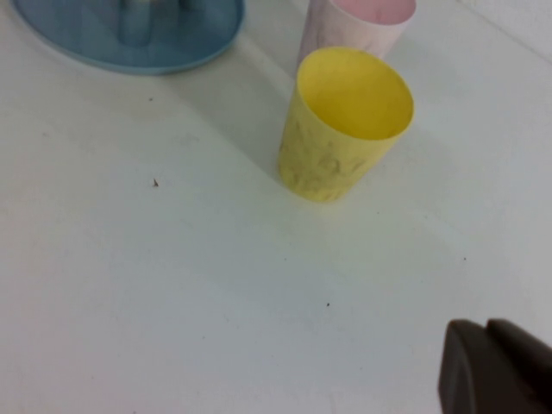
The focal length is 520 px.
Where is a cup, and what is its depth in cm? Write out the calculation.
Position in the image: (351, 107)
Edges: (330, 200), (365, 52)
Size in the image = sqrt((365 - 330)^2 + (200 - 52)^2) = 152 px
Physical size ≈ 10.1 cm
Depth = focal length * physical size / size in the image = 520 * 10.1 / 152 = 34.6 cm
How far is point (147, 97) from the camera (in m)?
0.388
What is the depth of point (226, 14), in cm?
45.3
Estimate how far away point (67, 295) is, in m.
0.298
